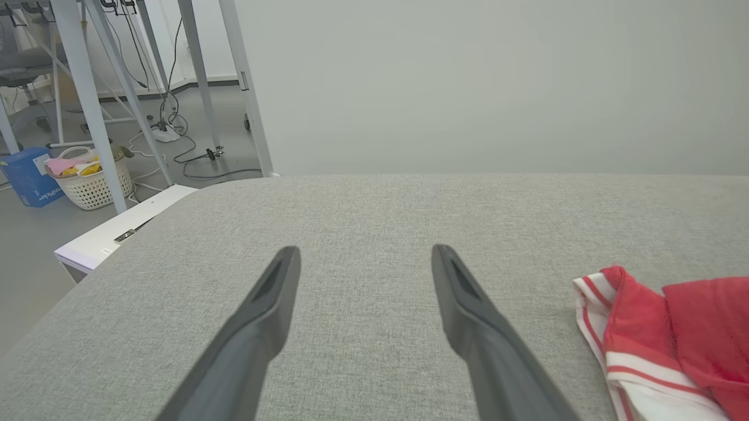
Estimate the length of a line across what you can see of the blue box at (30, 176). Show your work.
Real size ≈ 22.8 cm
Edges: (21, 151), (42, 206)
Apparent size = sqrt((42 - 21)^2 + (206 - 151)^2) = 59 px
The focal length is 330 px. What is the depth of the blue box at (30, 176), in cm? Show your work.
Distance from the camera = focal length * real size / apparent size = 330 * 22.8 / 59 = 127.5 cm
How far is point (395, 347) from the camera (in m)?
0.22
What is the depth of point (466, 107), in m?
0.59
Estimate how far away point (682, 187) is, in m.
0.36
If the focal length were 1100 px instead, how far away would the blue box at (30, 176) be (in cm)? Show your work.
Distance from the camera = focal length * real size / apparent size = 1100 * 22.8 / 59 = 425.1 cm
